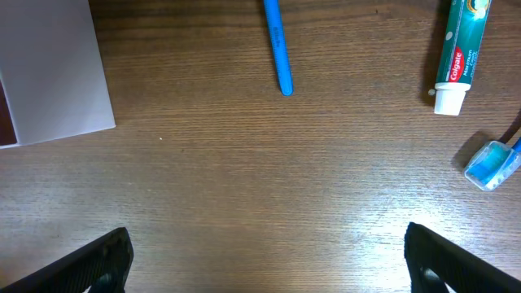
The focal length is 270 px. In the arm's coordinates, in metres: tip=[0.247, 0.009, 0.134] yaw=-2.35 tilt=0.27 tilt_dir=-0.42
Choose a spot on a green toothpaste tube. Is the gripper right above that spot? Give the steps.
Green toothpaste tube: pixel (461, 55)
Spot straight below the gripper: (274, 155)
Gap right in the image ≈ 0.134 m
Gap up in the image ≈ 0.082 m
Image right, in the arm's axes = (cos(yaw), sin(yaw)) = (cos(-2.35), sin(-2.35)) = (-0.703, -0.711)
Image up, in the arm's axes = (-sin(yaw), cos(yaw)) = (0.711, -0.703)
Move = gap right × image right + gap up × image up = 0.134 × (-0.703, -0.711) + 0.082 × (0.711, -0.703) = (-0.036, -0.153) m
Goal = tip + move = (0.247, 0.009) + (-0.036, -0.153) = (0.211, -0.144) m
Length of the move = √((-0.036)² + (-0.153)²) = 0.157 m
Lined up (within 0.02 m)? 0.157 ≥ 0.02, so no
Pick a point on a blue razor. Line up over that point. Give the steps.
Blue razor: pixel (275, 28)
Spot straight below the gripper: (274, 155)
Gap right in the image ≈ 0.000 m
Gap up in the image ≈ 0.104 m
Image right, in the arm's axes = (cos(yaw), sin(yaw)) = (cos(-2.35), sin(-2.35)) = (-0.703, -0.711)
Image up, in the arm's axes = (-sin(yaw), cos(yaw)) = (0.711, -0.703)
Move = gap right × image right + gap up × image up = 0.000 × (-0.703, -0.711) + 0.104 × (0.711, -0.703) = (0.074, -0.073) m
Goal = tip + move = (0.247, 0.009) + (0.074, -0.073) = (0.321, -0.064) m
Length of the move = √(0.074² + (-0.073)²) = 0.104 m
Lined up already (within 0.02 m)? 0.104 ≥ 0.02, so no
